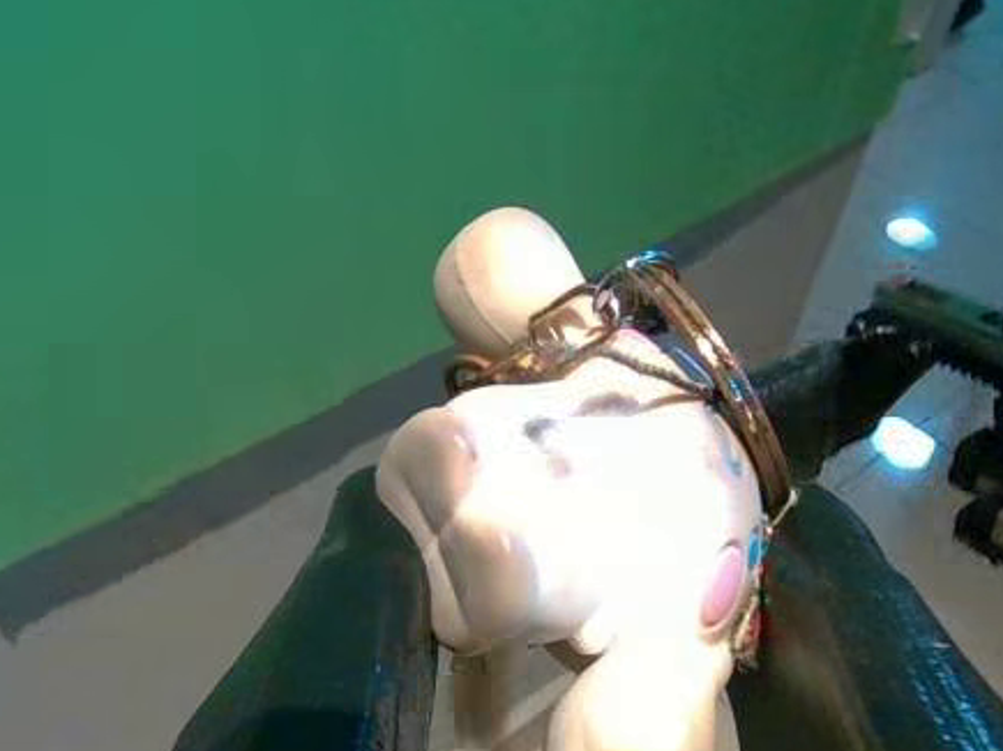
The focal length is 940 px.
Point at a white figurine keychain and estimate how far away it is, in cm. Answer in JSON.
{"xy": [591, 498], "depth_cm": 8.3}
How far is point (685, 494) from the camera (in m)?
0.086
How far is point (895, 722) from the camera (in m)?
0.065
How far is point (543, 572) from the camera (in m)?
0.079
